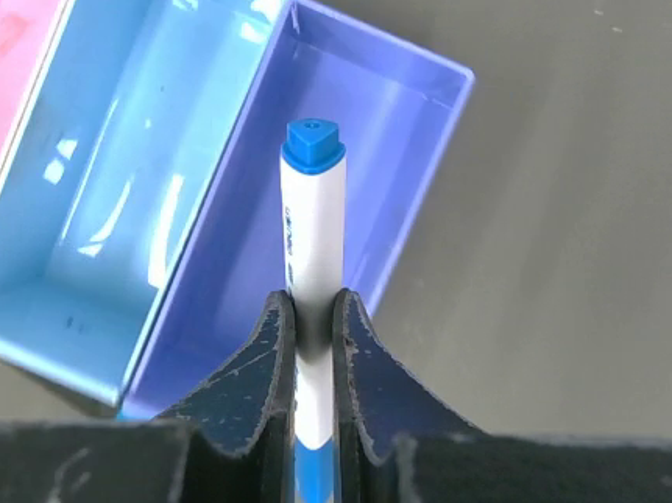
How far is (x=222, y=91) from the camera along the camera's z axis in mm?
289

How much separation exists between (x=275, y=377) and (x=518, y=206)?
23.3 centimetres

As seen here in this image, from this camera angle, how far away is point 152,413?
23.6cm

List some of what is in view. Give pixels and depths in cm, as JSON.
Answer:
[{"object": "purple bin", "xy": [374, 102], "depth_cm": 28.9}, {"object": "blue bin", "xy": [133, 156], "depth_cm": 29.3}, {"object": "blue cap", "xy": [314, 145], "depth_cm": 10.4}]

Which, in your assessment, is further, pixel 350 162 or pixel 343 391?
pixel 350 162

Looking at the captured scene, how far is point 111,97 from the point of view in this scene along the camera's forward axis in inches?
11.31

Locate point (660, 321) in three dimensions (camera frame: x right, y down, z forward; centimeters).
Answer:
(16.3, 3.5, 30.6)

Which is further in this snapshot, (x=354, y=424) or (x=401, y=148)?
(x=401, y=148)

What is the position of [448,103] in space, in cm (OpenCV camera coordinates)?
(4.5, -5.9, 24.0)

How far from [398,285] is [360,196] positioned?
0.159ft

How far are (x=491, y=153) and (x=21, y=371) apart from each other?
0.856 ft

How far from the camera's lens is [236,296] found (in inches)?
11.87

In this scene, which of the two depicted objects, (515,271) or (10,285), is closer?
(10,285)

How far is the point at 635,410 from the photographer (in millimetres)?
313

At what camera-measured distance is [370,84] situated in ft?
0.945

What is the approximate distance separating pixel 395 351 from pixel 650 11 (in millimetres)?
207

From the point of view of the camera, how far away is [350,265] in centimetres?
29.9

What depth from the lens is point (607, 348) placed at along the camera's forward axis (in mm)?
308
